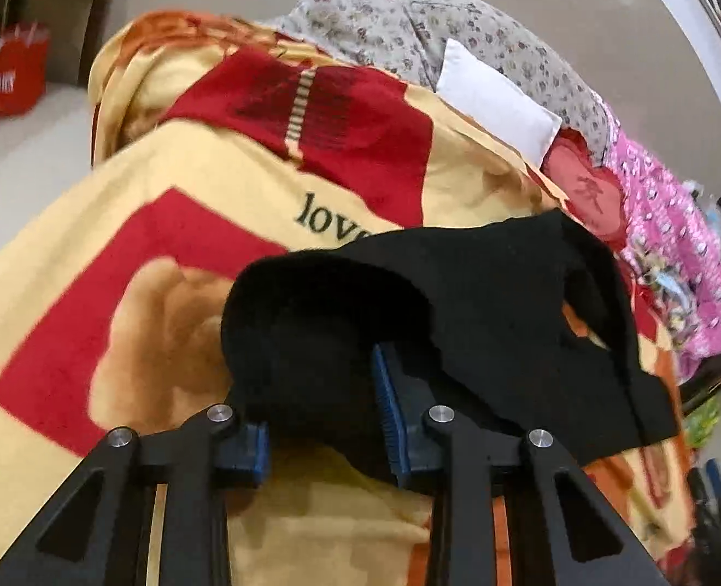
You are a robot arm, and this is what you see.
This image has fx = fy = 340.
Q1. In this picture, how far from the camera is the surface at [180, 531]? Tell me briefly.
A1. Estimated at 4.4 cm.

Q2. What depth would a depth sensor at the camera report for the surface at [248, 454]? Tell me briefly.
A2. 7.1 cm.

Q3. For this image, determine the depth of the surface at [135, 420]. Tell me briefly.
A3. It's 9.6 cm away.

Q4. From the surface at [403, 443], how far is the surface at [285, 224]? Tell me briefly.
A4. approx 15.3 cm

